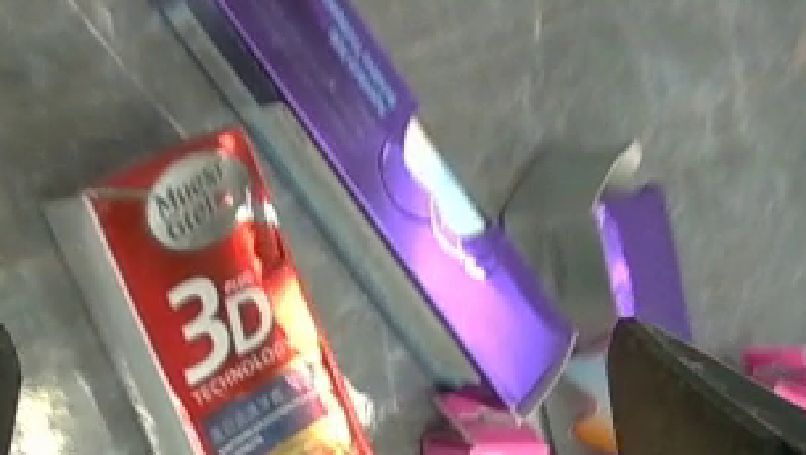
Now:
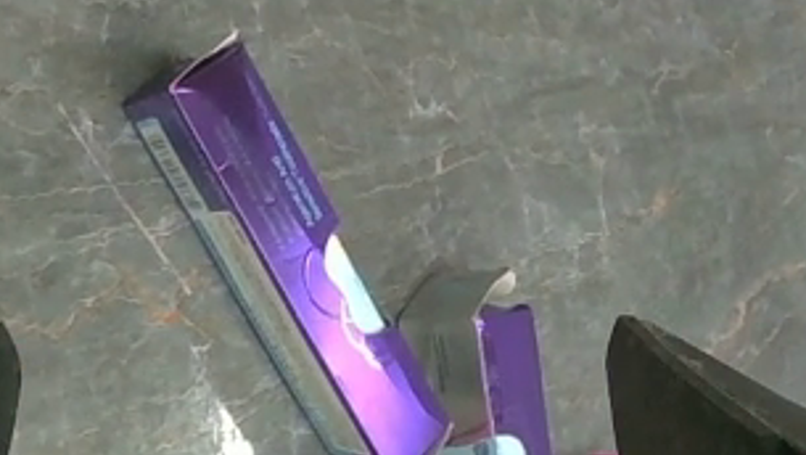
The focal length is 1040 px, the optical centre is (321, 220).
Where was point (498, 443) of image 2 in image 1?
hidden
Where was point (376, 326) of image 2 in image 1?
[475, 228]
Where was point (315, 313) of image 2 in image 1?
[399, 219]
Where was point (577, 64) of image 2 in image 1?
out of view
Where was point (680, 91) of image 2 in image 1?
out of view
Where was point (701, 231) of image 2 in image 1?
out of view
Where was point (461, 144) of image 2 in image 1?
out of view
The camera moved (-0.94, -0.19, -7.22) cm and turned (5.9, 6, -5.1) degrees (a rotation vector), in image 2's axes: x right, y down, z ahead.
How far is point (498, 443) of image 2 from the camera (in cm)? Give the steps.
Same point in image 1: hidden, so can't triangulate
Estimated depth ≈ 46.3 cm
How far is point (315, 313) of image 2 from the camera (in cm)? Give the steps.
Same point in image 1: (399, 219)
Lens distortion: small
With the camera's turn undone = (399, 219) rotated by (-5.9, -6, 5.1) degrees = (285, 328)
Disparity in x = 285 - 315 = -30 px
Pixels from centre = 285 - 321 = -36 px
Depth = (focal length × move right - pixels from centre × move ahead) / disparity = (1040 × (-0.94) - (-36) × (-7.22)) / (-30) = (-977.6 - 259.92) / (-30) = -1237.52 / (-30) = 41.3 cm
